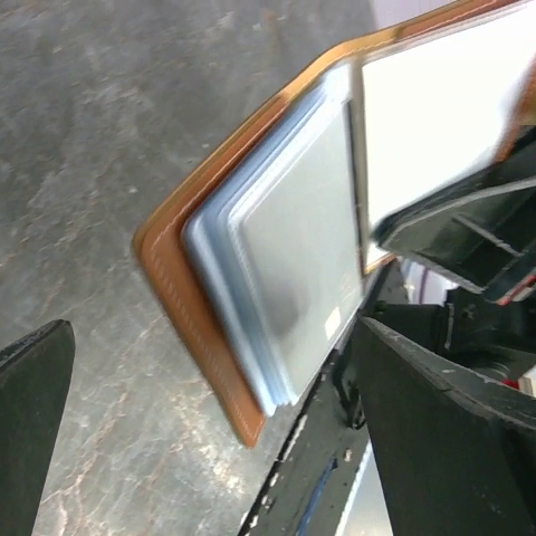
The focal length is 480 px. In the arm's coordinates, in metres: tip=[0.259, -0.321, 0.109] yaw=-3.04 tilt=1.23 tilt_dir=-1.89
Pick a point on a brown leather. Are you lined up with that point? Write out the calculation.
Brown leather: pixel (159, 246)
Spot straight below the gripper: (211, 329)
Gap right in the image ≈ -0.043 m
Gap up in the image ≈ 0.016 m
Image right, in the arm's axes = (cos(yaw), sin(yaw)) = (cos(-3.04), sin(-3.04)) = (-0.995, -0.101)
Image up, in the arm's axes = (-sin(yaw), cos(yaw)) = (0.101, -0.995)
Move = gap right × image right + gap up × image up = -0.043 × (-0.995, -0.101) + 0.016 × (0.101, -0.995) = (0.044, -0.012) m
Goal = tip + move = (0.259, -0.321) + (0.044, -0.012) = (0.303, -0.333) m
Length of the move = √(0.044² + (-0.012)²) = 0.046 m
Lined up (within 0.02 m)? 0.046 ≥ 0.02, so no
